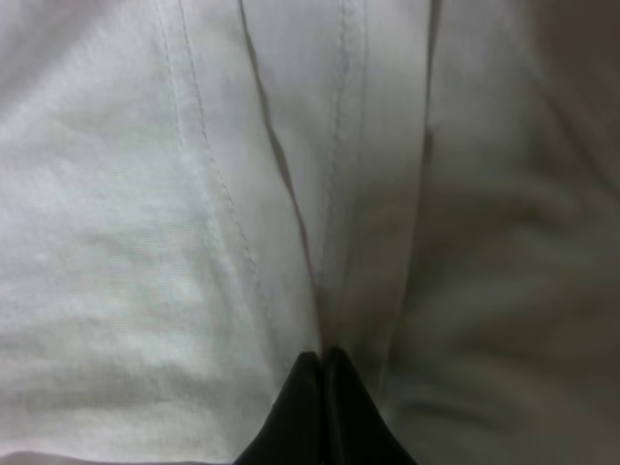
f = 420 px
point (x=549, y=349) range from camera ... 0.09 metres
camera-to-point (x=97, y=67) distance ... 0.10 metres
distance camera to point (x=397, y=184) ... 0.09 metres
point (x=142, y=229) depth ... 0.10 metres
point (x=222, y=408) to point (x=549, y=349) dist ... 0.08 metres
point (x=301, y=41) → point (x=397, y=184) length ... 0.04 metres
